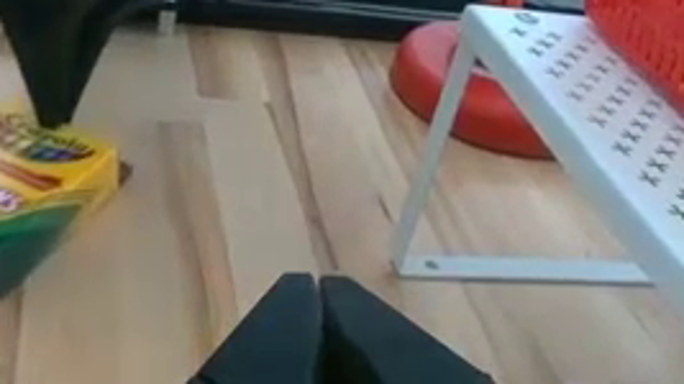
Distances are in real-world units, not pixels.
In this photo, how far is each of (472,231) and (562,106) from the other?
0.18 metres

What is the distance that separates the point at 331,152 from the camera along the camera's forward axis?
490mm

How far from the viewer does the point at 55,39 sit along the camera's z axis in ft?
1.21

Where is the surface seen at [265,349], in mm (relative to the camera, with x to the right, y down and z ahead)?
(-8, 15, 81)

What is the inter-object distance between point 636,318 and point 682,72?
0.562 feet

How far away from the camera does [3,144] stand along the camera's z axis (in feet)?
1.23

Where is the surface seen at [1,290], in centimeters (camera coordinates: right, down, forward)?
(-14.3, 4.2, 33.6)

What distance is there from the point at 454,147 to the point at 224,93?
148mm

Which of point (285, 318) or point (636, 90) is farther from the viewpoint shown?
point (636, 90)

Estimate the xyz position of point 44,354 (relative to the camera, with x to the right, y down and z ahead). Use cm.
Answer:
(-11.8, 6.4, 31.8)

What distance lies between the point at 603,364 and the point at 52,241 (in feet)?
0.84

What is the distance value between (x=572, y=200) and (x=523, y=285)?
0.10m

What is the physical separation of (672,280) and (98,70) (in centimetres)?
38.0

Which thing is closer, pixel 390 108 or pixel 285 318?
pixel 285 318

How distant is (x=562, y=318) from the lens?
0.41 metres

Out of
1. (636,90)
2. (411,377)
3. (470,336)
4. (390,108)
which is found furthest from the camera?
(390,108)

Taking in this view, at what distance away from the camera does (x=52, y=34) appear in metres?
0.37

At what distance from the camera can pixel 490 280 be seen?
42.8 cm

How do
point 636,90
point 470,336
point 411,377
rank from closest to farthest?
1. point 411,377
2. point 636,90
3. point 470,336

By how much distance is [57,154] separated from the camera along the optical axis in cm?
37.9

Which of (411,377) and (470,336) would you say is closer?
(411,377)

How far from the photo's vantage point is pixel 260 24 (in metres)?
0.60

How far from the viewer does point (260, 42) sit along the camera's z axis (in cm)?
58.7
